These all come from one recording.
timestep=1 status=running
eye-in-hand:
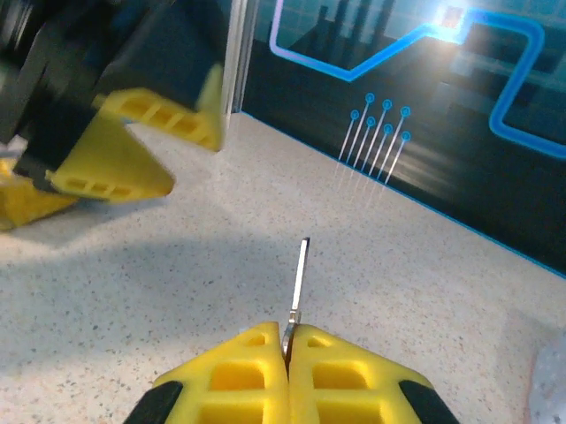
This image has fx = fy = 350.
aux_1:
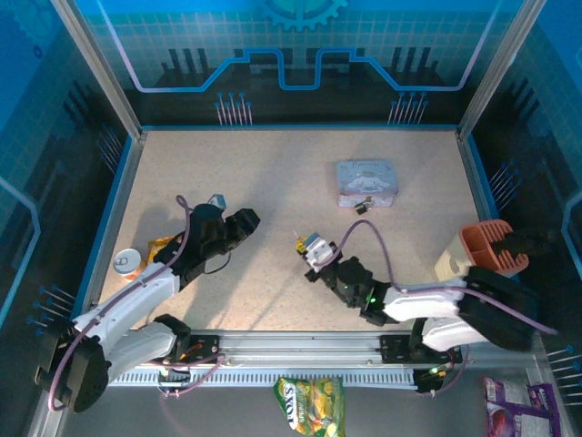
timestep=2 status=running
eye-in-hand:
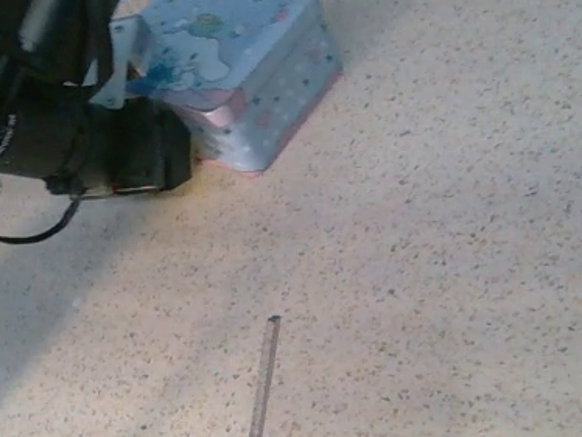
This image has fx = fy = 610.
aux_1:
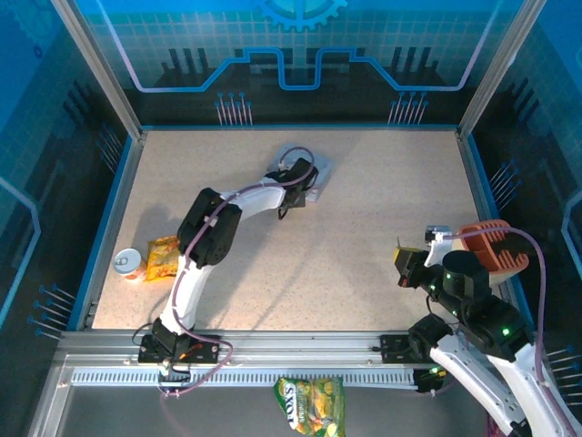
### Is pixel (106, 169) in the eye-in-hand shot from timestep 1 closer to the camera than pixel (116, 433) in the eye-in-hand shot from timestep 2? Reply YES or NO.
YES.

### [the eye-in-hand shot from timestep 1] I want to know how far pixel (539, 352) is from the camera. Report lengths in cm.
35 cm.

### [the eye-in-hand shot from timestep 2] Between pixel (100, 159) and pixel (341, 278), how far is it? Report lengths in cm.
17 cm.

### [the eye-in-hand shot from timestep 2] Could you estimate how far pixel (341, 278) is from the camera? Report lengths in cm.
39 cm.

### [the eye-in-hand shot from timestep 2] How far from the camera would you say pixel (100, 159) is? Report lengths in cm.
39 cm.

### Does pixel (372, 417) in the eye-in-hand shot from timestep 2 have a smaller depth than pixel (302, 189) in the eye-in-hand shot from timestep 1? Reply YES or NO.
YES.

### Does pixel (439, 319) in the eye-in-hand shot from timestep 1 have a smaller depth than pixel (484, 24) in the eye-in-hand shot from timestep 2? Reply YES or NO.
YES.

